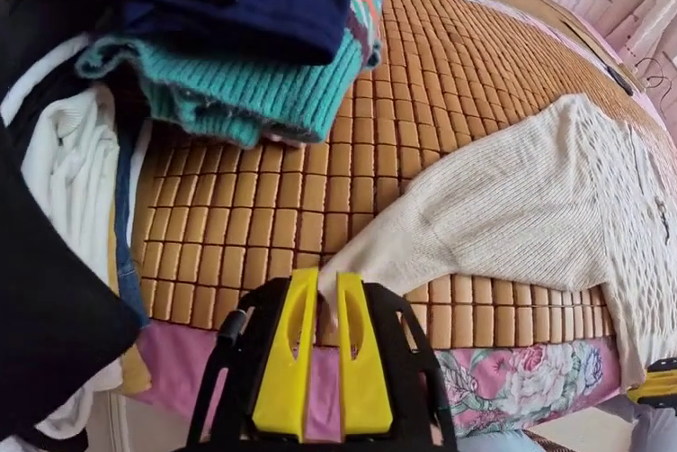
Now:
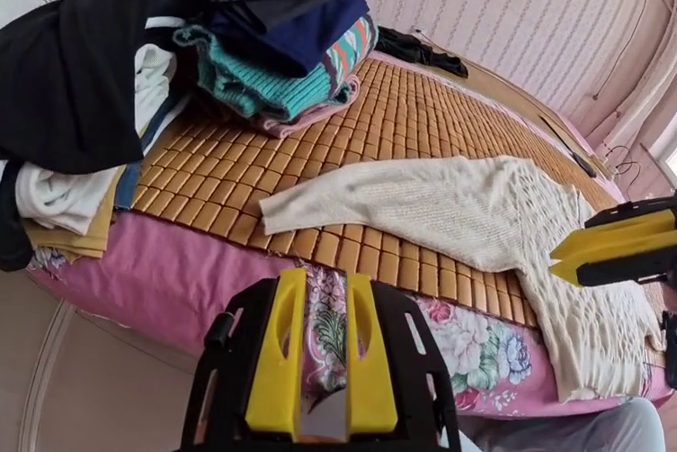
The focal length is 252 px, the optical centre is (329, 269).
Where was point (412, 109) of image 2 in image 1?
[448, 45]
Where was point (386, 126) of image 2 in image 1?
[429, 83]
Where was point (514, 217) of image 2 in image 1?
[592, 195]
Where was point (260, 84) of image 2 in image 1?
[254, 95]
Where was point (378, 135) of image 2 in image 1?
[427, 102]
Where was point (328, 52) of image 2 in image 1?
[352, 6]
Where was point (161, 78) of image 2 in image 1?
[96, 133]
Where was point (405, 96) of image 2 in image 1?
[431, 26]
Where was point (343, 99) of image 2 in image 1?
[374, 61]
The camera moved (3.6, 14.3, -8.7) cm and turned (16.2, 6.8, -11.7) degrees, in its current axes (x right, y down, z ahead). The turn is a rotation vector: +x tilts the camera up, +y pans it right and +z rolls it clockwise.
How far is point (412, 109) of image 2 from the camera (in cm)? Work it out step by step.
In image 1: (448, 45)
Lens distortion: too large to triangulate
Depth by eye ~ 52.8 cm
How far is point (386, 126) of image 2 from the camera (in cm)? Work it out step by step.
In image 1: (429, 83)
Lens distortion: too large to triangulate
Depth by eye ~ 45.3 cm
